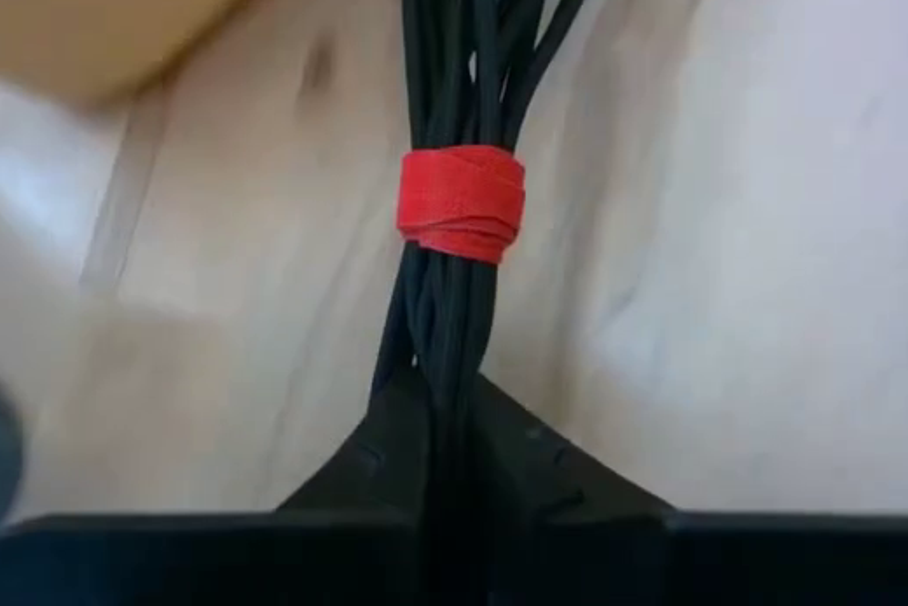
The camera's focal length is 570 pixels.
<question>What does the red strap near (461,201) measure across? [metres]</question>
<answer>The red strap near (461,201): about 0.02 m.</answer>
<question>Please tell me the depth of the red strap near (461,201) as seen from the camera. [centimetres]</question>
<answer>About 9 cm from the camera.</answer>
